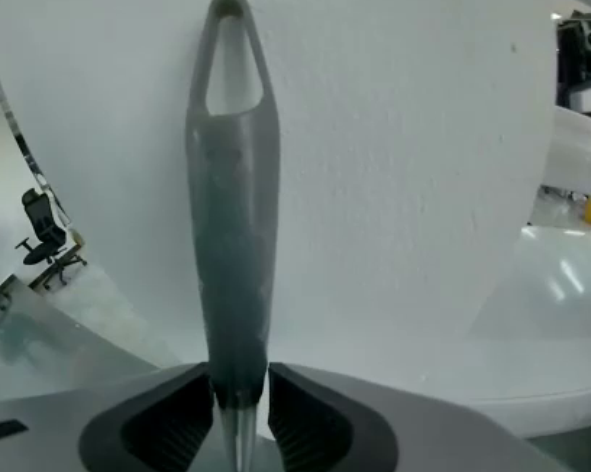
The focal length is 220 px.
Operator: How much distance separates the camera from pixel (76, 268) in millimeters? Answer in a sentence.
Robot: Pixel (76, 268) is at a depth of 1782 millimeters.
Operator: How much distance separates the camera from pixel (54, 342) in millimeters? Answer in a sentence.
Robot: Pixel (54, 342) is at a depth of 646 millimeters.
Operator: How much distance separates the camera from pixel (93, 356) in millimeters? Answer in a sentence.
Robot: Pixel (93, 356) is at a depth of 646 millimeters.
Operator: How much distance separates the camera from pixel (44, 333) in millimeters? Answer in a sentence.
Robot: Pixel (44, 333) is at a depth of 677 millimeters.
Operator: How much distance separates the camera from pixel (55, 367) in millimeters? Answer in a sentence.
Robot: Pixel (55, 367) is at a depth of 536 millimeters.
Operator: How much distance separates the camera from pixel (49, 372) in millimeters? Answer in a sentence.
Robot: Pixel (49, 372) is at a depth of 500 millimeters.
